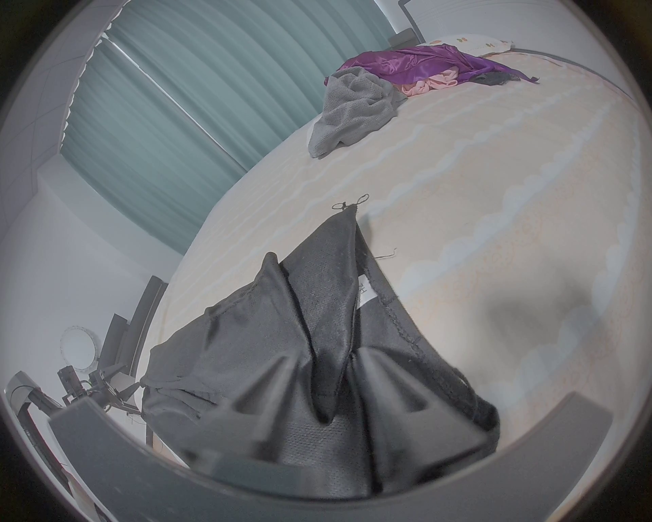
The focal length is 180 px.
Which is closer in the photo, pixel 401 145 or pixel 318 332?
pixel 318 332

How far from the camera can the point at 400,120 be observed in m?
0.221

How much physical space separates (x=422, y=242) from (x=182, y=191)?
2.136m

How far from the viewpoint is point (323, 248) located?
15.3cm

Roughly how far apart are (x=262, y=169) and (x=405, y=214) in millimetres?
796

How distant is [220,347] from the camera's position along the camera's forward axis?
0.174m

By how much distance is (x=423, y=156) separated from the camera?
0.484 feet

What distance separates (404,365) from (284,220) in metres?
0.222

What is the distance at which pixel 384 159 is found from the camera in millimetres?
182

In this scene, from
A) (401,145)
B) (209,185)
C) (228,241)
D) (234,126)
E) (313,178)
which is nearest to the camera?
(401,145)

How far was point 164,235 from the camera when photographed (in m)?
1.752

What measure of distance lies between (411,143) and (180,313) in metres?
0.563

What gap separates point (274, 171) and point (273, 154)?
20.40 inches

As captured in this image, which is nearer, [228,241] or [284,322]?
[284,322]

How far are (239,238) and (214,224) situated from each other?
1.464 ft

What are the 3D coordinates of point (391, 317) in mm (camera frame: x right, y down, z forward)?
(39, 33, 96)

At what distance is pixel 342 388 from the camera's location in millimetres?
96

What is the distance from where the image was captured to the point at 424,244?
10.5cm

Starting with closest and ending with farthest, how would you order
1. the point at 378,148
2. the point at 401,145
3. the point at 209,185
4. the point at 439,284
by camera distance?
the point at 439,284 < the point at 401,145 < the point at 378,148 < the point at 209,185

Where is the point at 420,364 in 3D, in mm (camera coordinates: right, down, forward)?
(49, 53, 76)

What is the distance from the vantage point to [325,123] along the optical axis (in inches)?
10.61

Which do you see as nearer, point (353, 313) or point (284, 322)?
point (353, 313)

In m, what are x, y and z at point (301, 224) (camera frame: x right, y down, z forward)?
(-0.028, -0.043, 0.205)
